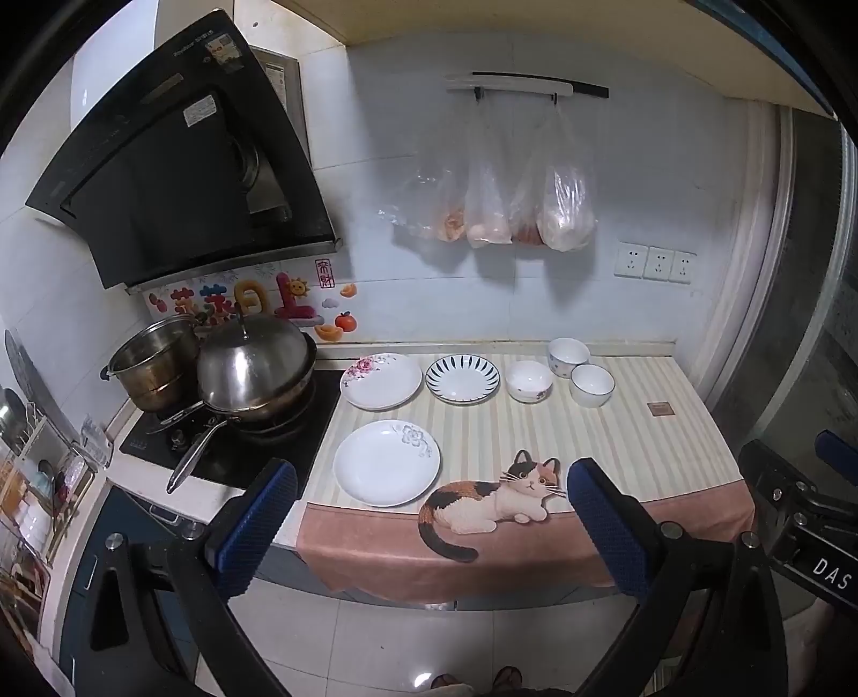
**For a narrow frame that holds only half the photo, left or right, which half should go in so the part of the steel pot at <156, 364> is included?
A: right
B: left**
B

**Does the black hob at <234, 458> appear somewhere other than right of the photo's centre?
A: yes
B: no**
A

